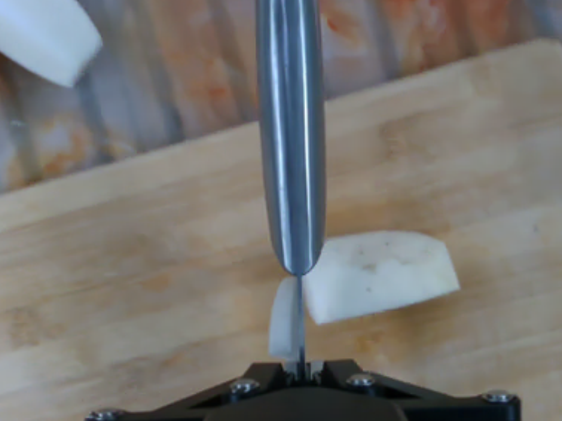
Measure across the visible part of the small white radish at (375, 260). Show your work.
Actual span ~ 3.7 cm
Edges: (370, 233), (386, 309)
Span in pixels = sqrt((386 - 370)**2 + (309 - 233)**2) = 78 px
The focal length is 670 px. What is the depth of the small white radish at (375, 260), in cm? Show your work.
Distance from the camera = focal length * actual span / span in pixels = 670 * 3.7 / 78 = 31.8 cm
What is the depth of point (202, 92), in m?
0.356
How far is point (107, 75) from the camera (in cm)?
35.7
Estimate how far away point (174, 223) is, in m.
0.342
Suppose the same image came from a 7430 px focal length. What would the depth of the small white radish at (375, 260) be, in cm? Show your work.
Distance from the camera = focal length * actual span / span in pixels = 7430 * 3.7 / 78 = 352.4 cm
